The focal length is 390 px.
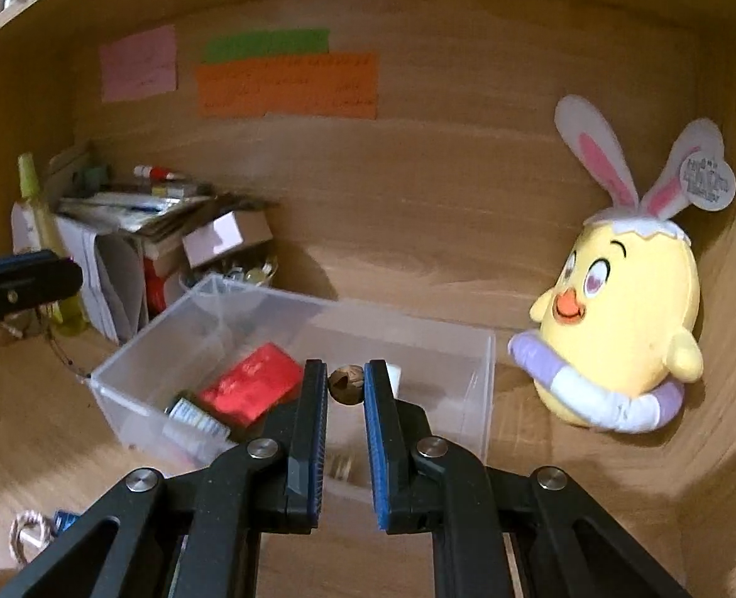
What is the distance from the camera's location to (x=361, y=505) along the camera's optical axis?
0.599 ft

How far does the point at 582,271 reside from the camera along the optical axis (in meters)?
0.269

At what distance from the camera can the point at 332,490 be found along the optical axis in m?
0.179

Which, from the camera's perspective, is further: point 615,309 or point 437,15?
point 437,15

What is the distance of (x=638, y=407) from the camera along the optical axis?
21.4 cm

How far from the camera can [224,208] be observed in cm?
37.3

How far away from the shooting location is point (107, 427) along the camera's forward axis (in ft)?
0.888

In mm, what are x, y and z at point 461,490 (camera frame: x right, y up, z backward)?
(18, -36, -65)

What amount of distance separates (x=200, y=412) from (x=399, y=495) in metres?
0.211

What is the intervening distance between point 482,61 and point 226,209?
0.945 feet

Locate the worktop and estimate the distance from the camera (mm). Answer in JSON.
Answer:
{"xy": [599, 489], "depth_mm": 241}

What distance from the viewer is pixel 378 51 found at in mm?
308

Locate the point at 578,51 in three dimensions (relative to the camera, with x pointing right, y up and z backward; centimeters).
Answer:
(19.4, 21.6, -25.8)

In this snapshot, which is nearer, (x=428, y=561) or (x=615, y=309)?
(x=428, y=561)

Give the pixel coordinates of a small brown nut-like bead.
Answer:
[346, 385]

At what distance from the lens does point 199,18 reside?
316mm

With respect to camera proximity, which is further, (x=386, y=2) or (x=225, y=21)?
(x=225, y=21)

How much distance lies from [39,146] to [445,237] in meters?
0.565

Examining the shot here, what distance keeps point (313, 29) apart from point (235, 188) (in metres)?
0.201
